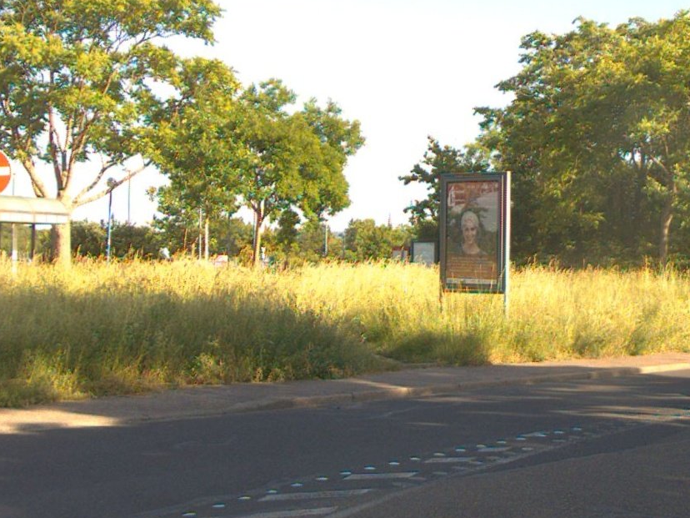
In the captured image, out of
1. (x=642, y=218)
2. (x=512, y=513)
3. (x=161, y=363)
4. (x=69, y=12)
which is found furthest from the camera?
(x=642, y=218)

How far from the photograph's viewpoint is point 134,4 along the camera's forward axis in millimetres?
44292

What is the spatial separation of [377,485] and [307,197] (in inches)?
1796

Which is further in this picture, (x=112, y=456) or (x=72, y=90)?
(x=72, y=90)

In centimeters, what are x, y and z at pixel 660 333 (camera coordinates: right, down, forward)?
(579, 130, 2436)

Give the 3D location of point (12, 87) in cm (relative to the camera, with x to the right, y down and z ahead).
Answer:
(-1063, -526, 4410)

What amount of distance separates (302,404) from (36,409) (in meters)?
3.01

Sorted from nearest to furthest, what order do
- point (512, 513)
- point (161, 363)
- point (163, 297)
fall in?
1. point (512, 513)
2. point (161, 363)
3. point (163, 297)

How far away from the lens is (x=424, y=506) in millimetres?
8665

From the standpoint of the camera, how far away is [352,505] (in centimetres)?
876

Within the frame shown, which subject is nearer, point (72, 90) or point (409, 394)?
point (409, 394)

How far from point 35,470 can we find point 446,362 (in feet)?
36.1

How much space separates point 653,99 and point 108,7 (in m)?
18.2

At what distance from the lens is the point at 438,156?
6590 centimetres

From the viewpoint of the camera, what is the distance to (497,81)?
57.1 metres

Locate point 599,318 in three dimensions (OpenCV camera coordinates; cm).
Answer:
(449, 100, 2351)

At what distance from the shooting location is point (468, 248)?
76.0 feet

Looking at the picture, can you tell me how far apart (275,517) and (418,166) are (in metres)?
59.4

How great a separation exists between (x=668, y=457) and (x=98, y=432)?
5.23m

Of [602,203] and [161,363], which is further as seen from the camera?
[602,203]

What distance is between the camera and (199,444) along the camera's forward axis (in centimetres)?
1173

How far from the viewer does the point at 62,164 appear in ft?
157

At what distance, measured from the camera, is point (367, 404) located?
51.9 feet
